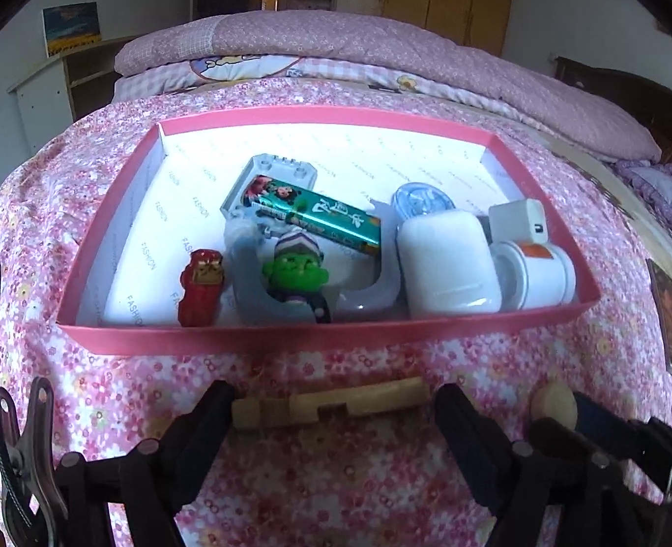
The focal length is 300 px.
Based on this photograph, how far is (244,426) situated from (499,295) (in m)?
0.119

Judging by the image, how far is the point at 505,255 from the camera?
13.1 centimetres

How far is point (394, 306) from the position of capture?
12.8 cm

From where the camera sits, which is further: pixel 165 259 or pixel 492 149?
pixel 492 149

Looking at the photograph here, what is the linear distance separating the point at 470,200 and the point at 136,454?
0.236 m

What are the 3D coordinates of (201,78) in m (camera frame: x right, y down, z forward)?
(-0.322, -0.489, 0.573)

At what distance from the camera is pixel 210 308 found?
12.4 cm

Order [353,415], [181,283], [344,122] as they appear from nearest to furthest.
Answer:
[353,415]
[181,283]
[344,122]

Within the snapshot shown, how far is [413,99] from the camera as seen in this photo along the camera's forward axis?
1.533ft

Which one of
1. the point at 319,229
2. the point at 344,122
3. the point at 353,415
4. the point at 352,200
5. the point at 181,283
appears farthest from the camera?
the point at 344,122

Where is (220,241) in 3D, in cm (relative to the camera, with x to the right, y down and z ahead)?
(-6.2, -1.8, 15.4)

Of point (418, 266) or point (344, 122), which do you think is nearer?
point (418, 266)

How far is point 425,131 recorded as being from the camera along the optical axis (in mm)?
225

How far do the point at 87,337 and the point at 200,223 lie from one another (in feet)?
0.299

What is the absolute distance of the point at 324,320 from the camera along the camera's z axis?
0.125 m

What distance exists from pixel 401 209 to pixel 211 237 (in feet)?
0.356

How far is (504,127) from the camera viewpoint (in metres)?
0.475

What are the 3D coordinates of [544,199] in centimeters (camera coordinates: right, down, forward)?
(15.1, -5.8, 17.7)

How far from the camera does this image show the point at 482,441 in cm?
6.9

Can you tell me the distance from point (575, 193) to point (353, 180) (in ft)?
0.939

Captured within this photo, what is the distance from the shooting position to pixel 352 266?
15.4 centimetres

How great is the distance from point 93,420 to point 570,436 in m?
0.214

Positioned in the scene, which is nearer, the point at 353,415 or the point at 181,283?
the point at 353,415
